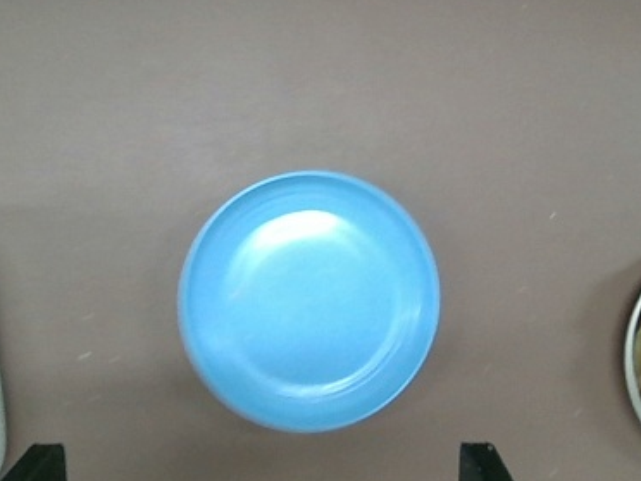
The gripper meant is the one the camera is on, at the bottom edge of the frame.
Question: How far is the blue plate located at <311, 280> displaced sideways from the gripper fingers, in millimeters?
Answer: Roughly 13 millimeters right for the blue plate located at <311, 280>.

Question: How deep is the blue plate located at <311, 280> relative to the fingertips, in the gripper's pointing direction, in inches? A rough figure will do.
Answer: The blue plate located at <311, 280> is 14 inches ahead.

